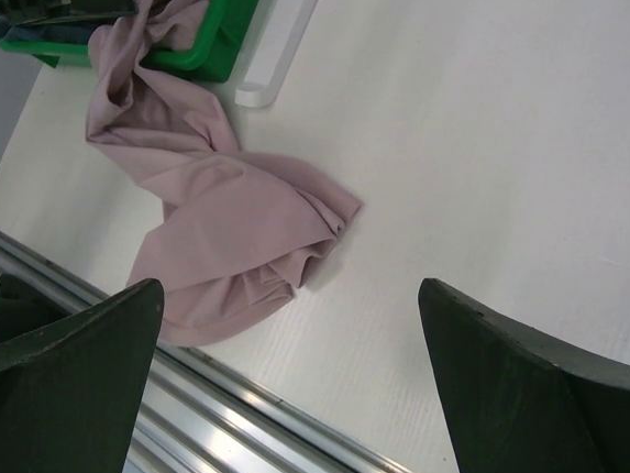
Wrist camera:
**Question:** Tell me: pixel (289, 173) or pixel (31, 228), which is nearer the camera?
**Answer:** pixel (289, 173)

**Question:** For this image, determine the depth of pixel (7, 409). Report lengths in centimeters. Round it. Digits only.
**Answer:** 7

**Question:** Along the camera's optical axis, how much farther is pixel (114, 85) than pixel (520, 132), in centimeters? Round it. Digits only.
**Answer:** 8

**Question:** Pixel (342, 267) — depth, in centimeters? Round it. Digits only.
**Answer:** 34

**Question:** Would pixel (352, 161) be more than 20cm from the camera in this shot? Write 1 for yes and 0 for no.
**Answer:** 1

